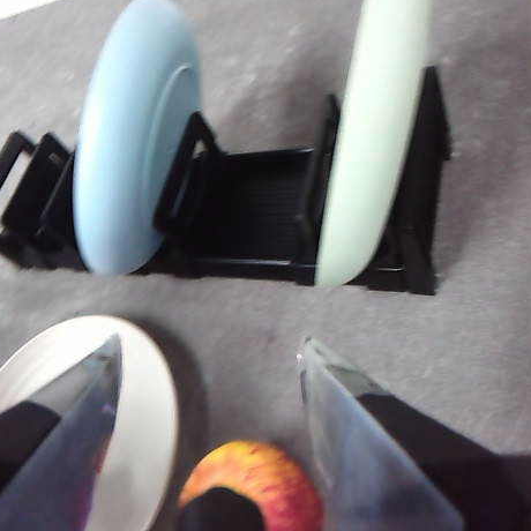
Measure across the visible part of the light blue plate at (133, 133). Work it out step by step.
True span ≈ 18.4 cm
Opposite edges: (95, 273), (170, 0)
Span in pixels = √((170 − 95)² + (273 − 0)²) = 283 px
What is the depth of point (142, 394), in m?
0.38
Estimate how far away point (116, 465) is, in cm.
37.1
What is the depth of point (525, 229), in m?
0.32
